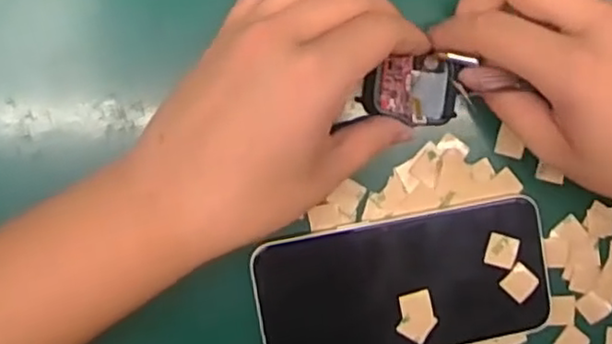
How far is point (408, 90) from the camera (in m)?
0.320
